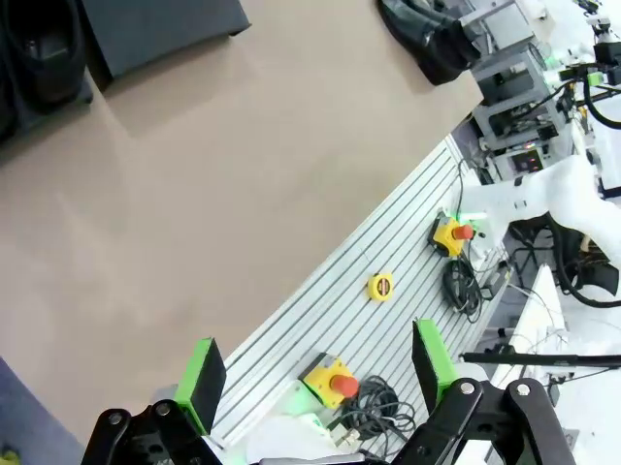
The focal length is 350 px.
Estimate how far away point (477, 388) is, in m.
0.091
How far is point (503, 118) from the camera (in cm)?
244.3
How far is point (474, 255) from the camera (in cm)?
95.5
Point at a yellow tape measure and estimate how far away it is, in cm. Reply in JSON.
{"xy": [380, 287], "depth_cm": 75.1}
